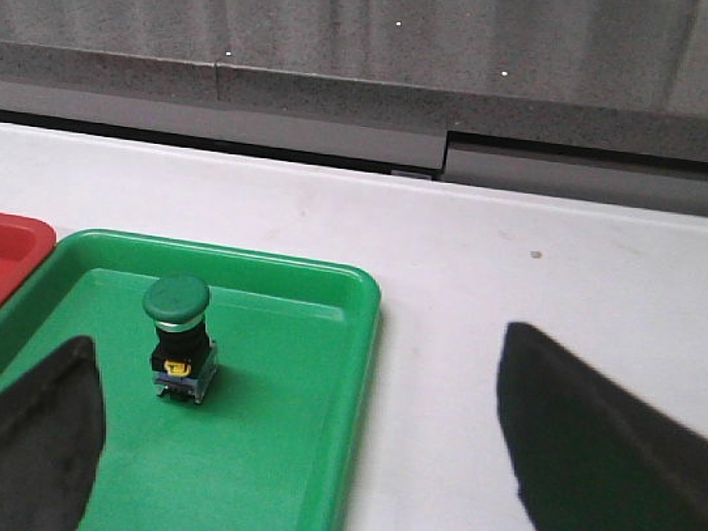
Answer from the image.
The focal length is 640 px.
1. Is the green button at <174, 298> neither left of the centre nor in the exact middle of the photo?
no
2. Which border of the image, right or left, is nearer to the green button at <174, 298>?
left
